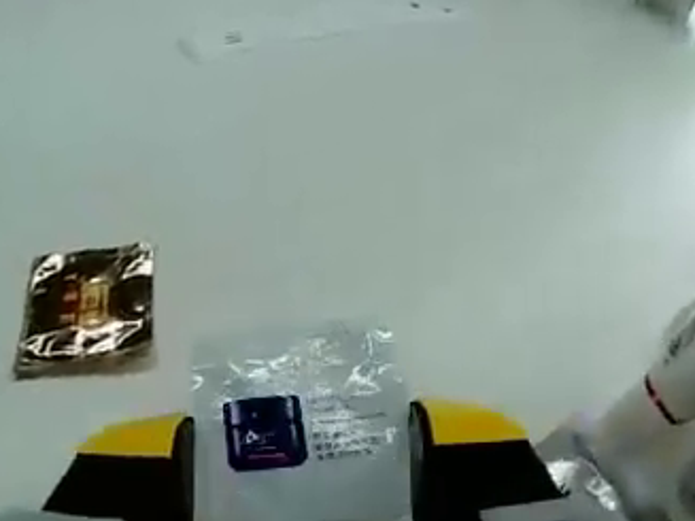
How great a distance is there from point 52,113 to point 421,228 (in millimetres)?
272

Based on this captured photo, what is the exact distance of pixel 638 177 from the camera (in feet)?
0.82

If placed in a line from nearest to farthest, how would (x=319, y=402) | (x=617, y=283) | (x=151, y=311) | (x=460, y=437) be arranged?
(x=460, y=437), (x=319, y=402), (x=151, y=311), (x=617, y=283)

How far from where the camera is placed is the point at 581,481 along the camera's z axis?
132 millimetres

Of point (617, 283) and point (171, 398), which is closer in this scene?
point (171, 398)

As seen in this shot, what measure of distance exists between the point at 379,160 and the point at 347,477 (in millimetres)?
176

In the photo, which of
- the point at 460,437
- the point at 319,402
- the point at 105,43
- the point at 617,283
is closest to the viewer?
the point at 460,437

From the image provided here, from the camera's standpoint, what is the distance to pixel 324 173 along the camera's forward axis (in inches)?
9.21

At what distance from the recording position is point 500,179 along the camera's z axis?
23.8 cm

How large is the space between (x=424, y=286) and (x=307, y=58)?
22.0 cm

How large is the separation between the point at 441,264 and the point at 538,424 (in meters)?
0.08

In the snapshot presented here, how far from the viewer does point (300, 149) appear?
0.806 ft

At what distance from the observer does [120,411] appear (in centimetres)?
14.4

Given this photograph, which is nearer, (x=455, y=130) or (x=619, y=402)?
(x=619, y=402)

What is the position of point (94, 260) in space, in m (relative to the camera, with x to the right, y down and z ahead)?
(-0.117, 0.003, 0.186)

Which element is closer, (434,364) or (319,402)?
(319,402)

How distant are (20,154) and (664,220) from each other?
41.5 cm

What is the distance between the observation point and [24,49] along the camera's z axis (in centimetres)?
34.7

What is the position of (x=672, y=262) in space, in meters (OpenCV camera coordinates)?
(0.183, 0.008, 0.204)

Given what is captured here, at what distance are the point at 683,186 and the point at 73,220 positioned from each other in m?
0.39

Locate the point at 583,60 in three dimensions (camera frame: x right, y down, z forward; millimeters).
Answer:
(239, -186, 366)

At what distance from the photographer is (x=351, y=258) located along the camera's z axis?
19.8 cm

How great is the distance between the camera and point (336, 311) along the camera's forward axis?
0.18m
